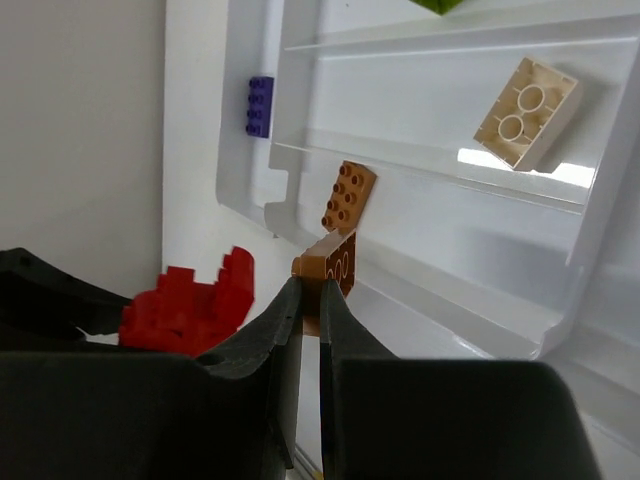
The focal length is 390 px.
Which would the camera see as farther away: the purple brick seen at x=261, y=105 or the orange brick seen at x=349, y=195?
A) the orange brick
B) the purple brick

B

what is distance of point x=619, y=302 to the camera
A) 186 millimetres
B) 41 millimetres
C) 87 millimetres
D) 396 millimetres

A

For this image, is the cream brick seen at x=527, y=98 less than 100 millimetres away from the camera?
A) Yes
B) No

B

Point x=264, y=116 and point x=614, y=238: which one is nearer to the camera?
A) point x=264, y=116
B) point x=614, y=238

B

